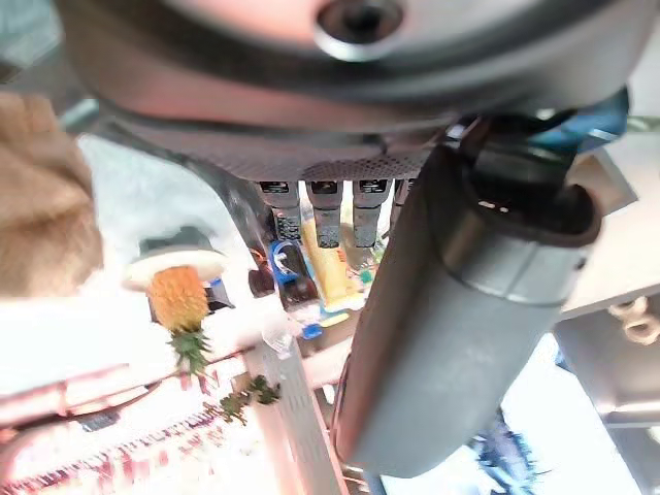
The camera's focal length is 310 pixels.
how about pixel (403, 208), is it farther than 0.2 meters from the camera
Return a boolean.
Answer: false
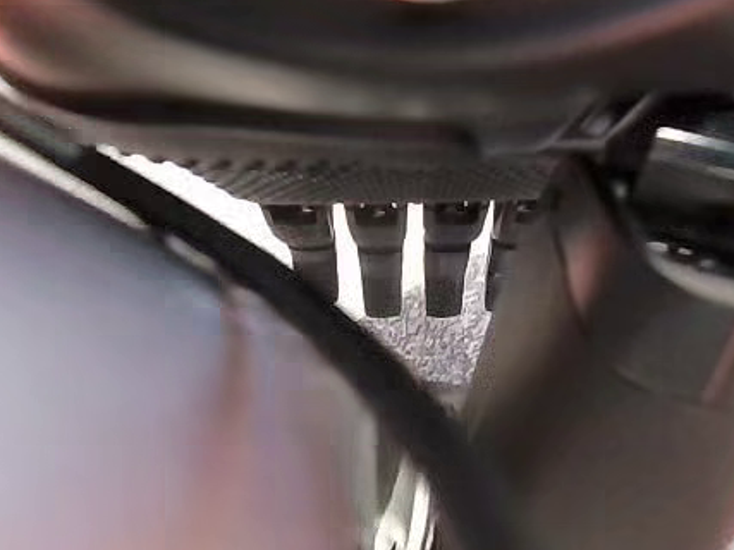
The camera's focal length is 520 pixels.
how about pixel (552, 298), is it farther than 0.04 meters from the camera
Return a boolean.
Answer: true
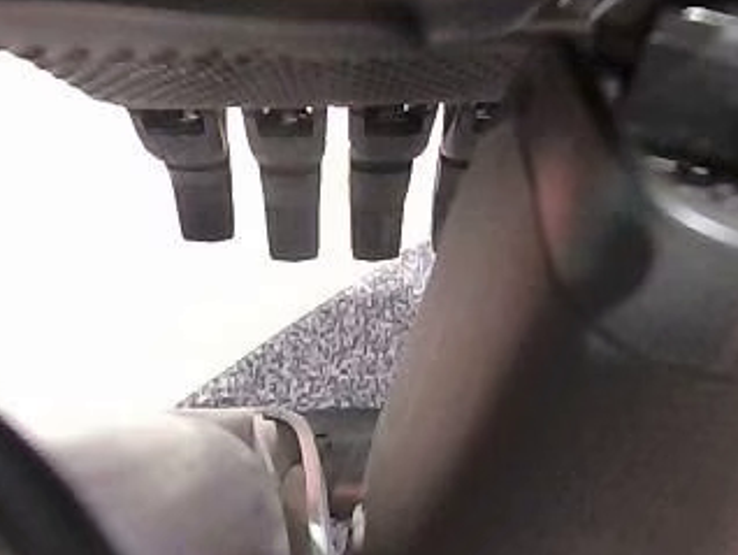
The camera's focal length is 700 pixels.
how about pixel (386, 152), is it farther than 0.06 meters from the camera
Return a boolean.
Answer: true
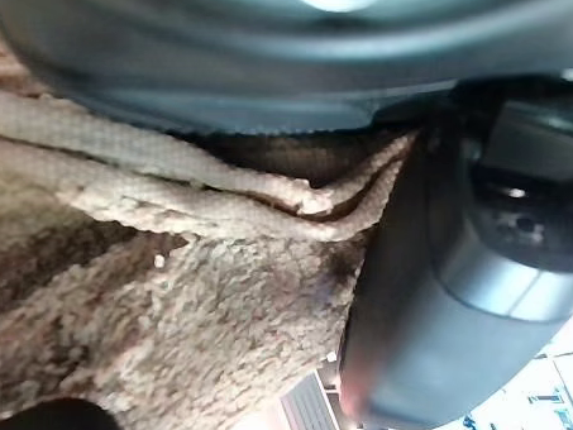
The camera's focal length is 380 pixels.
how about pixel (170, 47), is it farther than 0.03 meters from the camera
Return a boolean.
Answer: true
